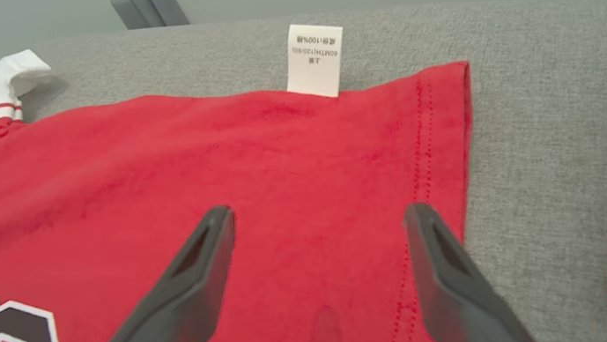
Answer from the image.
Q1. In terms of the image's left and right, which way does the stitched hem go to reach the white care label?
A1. left

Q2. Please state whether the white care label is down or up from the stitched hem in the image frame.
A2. up

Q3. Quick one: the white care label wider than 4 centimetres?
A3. No

